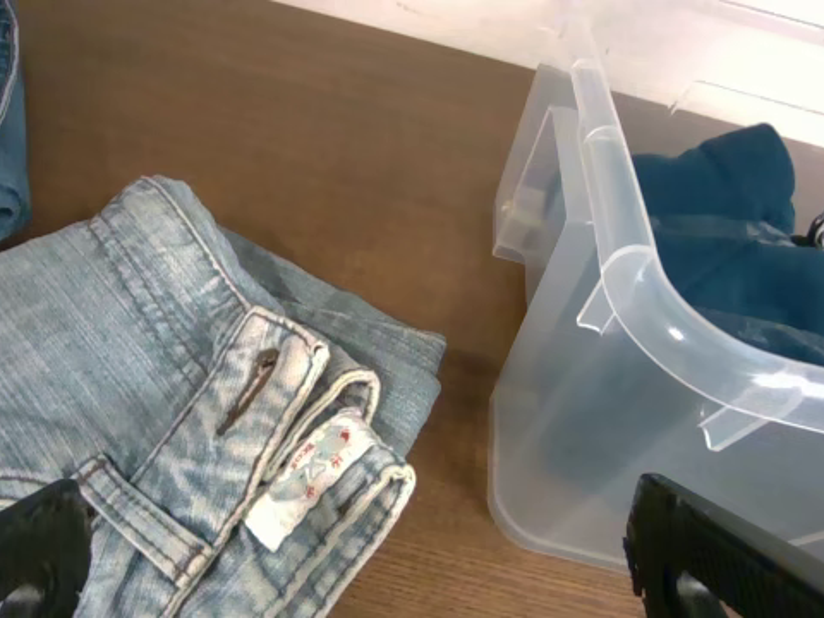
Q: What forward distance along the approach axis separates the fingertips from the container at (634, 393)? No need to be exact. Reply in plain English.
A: Along where the gripper points, the separation between its tips and the container at (634, 393) is 2 inches.
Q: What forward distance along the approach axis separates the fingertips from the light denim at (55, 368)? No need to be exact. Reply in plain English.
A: Along where the gripper points, the separation between its tips and the light denim at (55, 368) is 4 inches.
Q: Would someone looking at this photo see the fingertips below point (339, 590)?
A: No.
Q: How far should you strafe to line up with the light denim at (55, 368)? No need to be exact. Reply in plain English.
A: The TCP must translate sideways to align with the light denim at (55, 368), by 4 inches to the left.
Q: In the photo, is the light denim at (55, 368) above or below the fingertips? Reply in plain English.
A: In the photo, the light denim at (55, 368) is above the fingertips.
